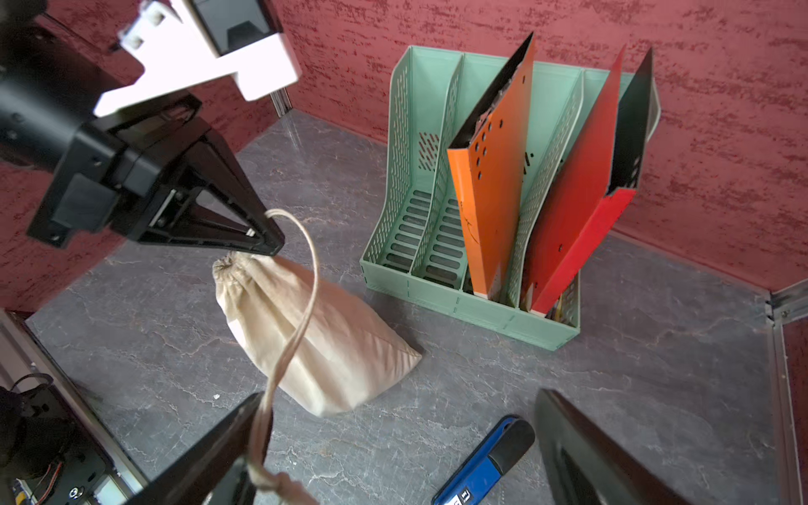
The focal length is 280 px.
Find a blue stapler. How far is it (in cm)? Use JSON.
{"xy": [481, 468], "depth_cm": 34.0}
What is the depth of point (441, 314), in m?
0.490
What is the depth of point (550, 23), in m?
0.410
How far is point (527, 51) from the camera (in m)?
0.329
